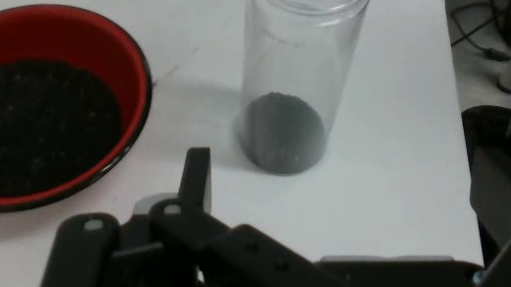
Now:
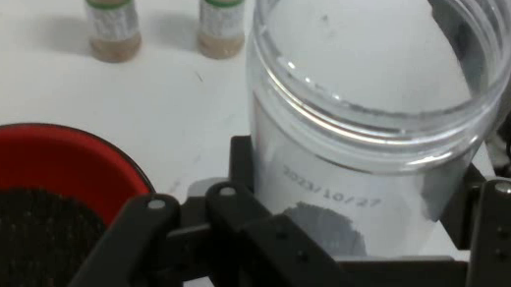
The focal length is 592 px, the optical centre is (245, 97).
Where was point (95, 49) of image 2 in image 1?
out of view
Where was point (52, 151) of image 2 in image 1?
[70, 28]
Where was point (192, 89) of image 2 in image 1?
out of view
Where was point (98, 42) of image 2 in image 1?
out of view
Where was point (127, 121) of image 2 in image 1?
[139, 19]
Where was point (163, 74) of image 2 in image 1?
out of view
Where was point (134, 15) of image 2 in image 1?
out of view
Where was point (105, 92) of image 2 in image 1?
out of view
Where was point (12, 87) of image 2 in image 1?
out of view
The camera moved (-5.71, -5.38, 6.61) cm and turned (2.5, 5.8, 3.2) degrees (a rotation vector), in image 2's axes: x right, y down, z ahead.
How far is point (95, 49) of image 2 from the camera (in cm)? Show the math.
Same point in image 1: out of view, so can't triangulate
Depth by eye ≈ 44.2 cm
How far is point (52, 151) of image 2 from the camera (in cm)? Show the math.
Same point in image 1: (70, 28)
Lens distortion: small
With the camera's turn undone = (70, 28) rotated by (-2.5, -5.8, -3.2) degrees = (0, 64)
Disparity in y = 64 - 151 = -87 px
Pixels from centre = 64 - 97 = -33 px
Depth = (focal length * move down - pixels from centre * move ahead) / disparity = (592 * (-5.38) - (-33) * 6.61) / (-87) = (-3184.96 - (-218.13)) / (-87) = -2966.83 / (-87) = 34.1 cm
